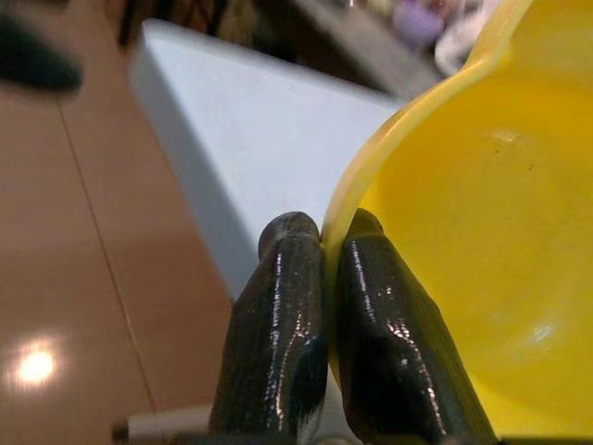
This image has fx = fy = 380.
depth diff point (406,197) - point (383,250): 4.9 cm
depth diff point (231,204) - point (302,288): 11.8 cm
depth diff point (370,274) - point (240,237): -10.7 cm
